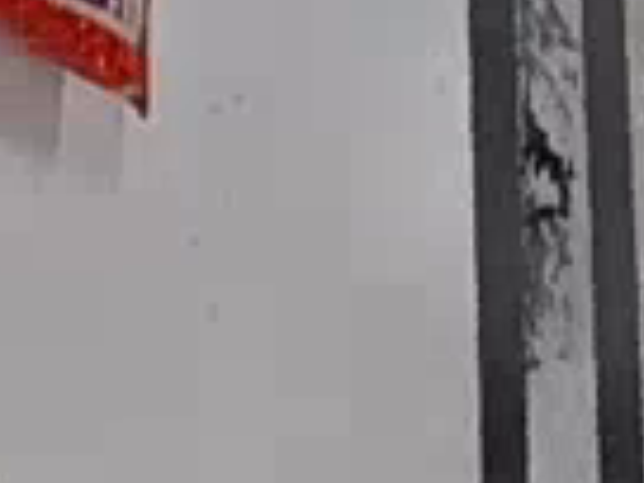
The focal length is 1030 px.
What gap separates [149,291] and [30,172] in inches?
2.57

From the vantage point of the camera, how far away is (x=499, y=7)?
2.506 m

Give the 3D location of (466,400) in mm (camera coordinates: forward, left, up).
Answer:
(556, -74, -85)

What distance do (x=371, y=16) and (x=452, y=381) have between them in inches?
7.44

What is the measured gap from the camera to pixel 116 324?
35.6 centimetres

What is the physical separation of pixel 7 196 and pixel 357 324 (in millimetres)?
203

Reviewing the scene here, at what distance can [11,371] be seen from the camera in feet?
1.038

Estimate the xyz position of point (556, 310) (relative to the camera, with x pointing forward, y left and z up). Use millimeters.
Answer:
(2576, -546, -171)

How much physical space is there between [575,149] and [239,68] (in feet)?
8.039

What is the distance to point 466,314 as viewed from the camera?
0.566 m

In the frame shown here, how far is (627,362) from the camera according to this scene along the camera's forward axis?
2908 mm

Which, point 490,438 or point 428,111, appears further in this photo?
point 490,438

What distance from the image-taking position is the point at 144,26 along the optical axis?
1.077ft

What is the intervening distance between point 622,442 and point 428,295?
245.1cm

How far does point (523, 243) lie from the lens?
2456mm

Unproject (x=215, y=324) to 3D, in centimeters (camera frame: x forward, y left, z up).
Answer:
(39.9, 4.3, -3.3)

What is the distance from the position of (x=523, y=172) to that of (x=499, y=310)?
0.362m

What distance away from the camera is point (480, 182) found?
232.5 cm

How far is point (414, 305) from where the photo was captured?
0.522 metres
